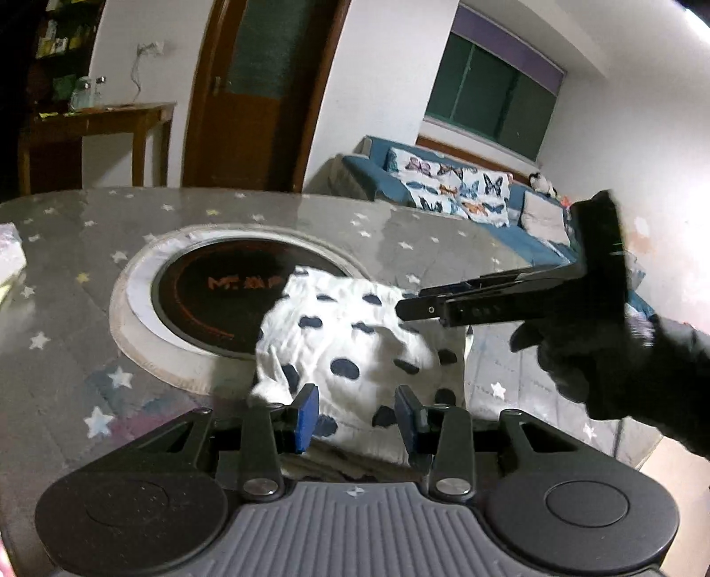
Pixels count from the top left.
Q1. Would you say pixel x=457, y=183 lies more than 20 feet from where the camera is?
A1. No.

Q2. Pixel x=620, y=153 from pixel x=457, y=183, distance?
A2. 6.5 feet.

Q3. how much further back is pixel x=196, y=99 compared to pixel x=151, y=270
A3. 4.2 feet.

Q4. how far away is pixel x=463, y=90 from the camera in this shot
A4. 8.6 feet.

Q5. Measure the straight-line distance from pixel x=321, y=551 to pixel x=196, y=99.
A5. 7.7 feet.

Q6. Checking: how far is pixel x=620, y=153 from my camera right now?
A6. 7.3 feet.

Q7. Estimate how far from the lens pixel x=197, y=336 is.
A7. 0.9 feet.

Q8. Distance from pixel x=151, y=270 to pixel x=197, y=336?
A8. 0.4 feet.

